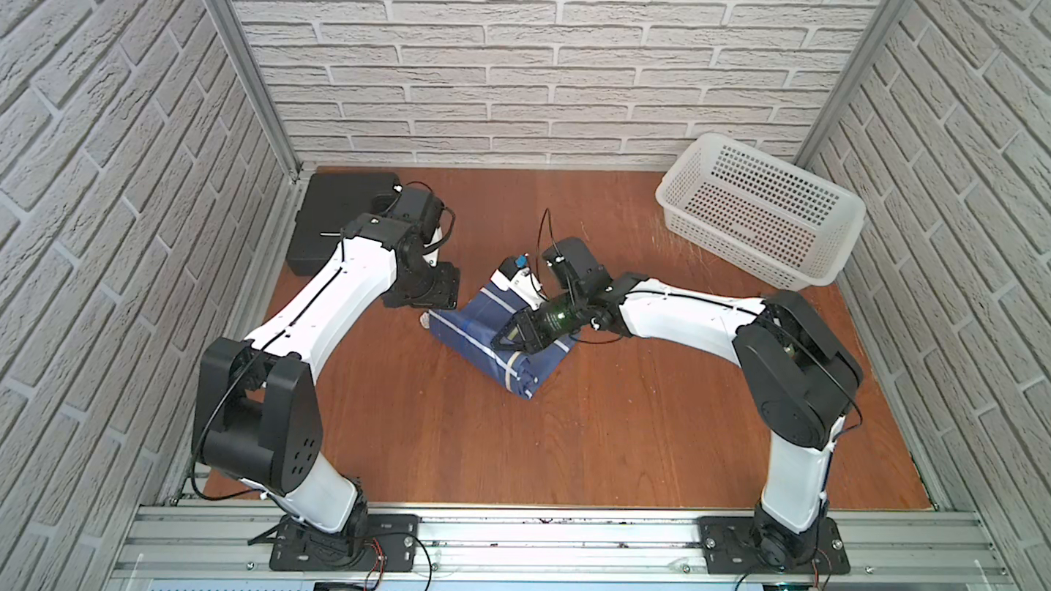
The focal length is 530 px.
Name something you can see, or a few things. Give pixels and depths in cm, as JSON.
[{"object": "white perforated plastic basket", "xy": [784, 226], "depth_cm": 112.0}]
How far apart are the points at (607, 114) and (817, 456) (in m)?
0.788
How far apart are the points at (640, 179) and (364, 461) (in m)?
0.811
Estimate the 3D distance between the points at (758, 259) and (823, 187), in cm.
24.5
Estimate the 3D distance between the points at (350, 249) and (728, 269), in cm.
76.4
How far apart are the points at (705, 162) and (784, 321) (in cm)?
68.0
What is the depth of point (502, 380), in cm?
83.6
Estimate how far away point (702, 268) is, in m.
1.060
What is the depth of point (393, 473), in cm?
82.3
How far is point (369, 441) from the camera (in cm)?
84.6
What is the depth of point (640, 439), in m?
0.855
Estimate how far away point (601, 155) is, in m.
1.249
